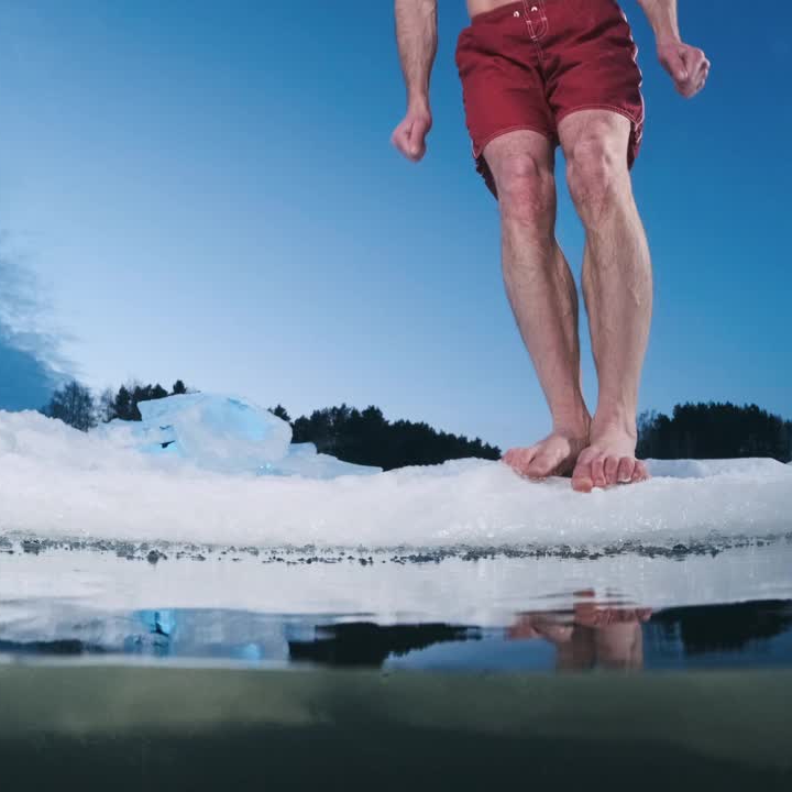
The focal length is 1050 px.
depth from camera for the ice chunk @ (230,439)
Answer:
3.09 meters
